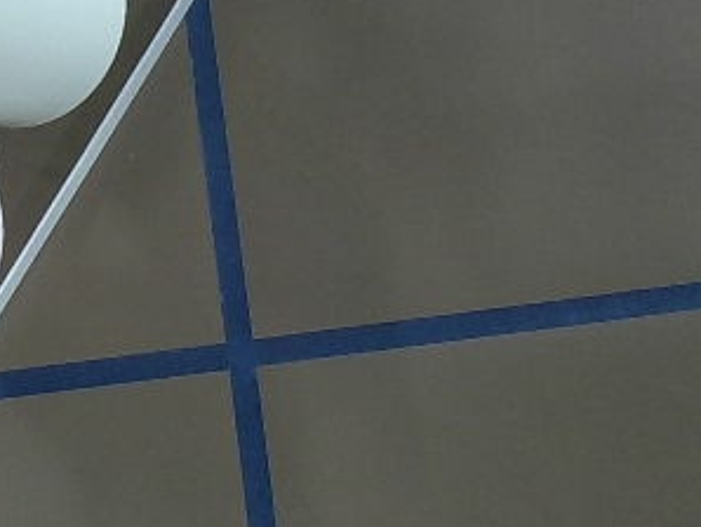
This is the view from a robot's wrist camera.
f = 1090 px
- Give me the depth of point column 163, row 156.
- 0.402 metres.
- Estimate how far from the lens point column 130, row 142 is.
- 0.402 metres.
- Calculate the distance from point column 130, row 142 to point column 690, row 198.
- 0.207 metres.
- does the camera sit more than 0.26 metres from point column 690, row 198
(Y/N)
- Y.
